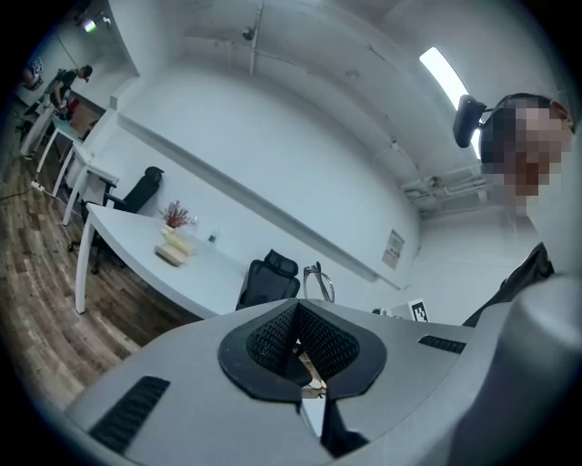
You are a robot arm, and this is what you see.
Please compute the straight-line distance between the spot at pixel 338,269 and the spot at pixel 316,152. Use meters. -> 1.53 m
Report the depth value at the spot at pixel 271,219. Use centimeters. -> 152 cm
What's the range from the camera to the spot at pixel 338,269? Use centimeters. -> 175 cm
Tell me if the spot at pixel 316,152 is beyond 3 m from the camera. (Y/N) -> N
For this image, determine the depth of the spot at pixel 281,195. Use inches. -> 56 in
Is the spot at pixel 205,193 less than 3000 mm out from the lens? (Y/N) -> Y
